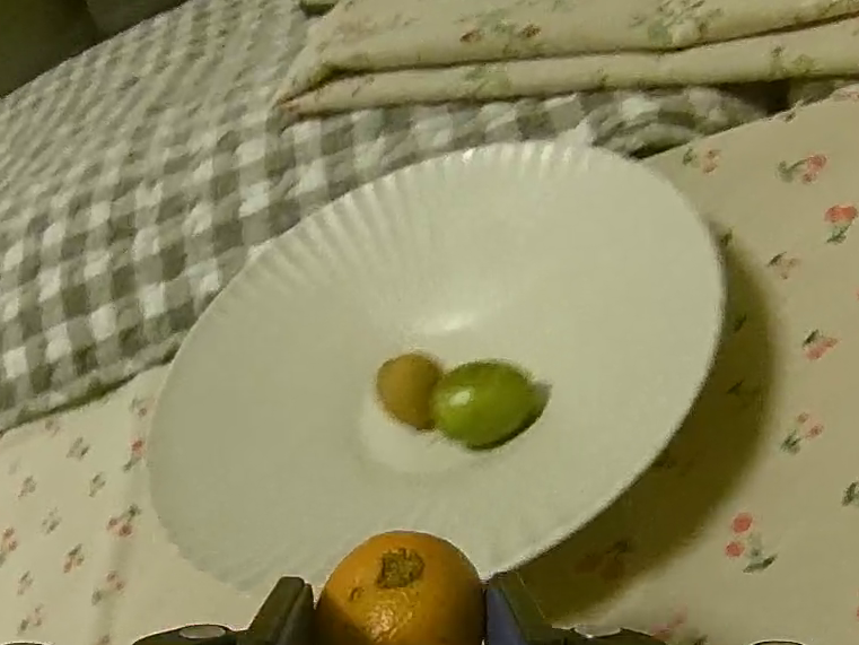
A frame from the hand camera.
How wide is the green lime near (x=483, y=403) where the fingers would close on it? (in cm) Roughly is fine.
3 centimeters
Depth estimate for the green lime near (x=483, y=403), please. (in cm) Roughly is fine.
27 centimeters
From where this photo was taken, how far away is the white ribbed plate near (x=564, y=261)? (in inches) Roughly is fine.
12 inches
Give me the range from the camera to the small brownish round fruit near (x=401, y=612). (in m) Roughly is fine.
0.13 meters
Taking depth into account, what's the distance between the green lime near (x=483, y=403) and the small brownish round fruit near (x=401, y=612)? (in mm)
147 millimeters
